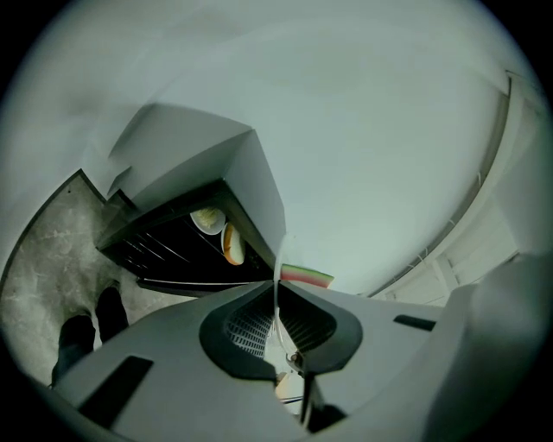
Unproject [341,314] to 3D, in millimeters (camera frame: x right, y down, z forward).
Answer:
(34, 49, 54)

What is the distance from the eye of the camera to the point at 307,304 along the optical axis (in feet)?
0.239

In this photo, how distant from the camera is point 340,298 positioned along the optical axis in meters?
0.068

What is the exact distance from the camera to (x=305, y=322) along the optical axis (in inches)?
2.92

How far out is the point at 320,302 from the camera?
68mm

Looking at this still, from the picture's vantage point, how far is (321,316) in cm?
6.1

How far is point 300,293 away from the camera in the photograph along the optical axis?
0.082 meters

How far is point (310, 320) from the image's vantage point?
0.229 ft

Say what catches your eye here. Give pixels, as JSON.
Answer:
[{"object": "grey mottled floor", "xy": [48, 258]}]

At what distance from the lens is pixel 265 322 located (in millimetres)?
95
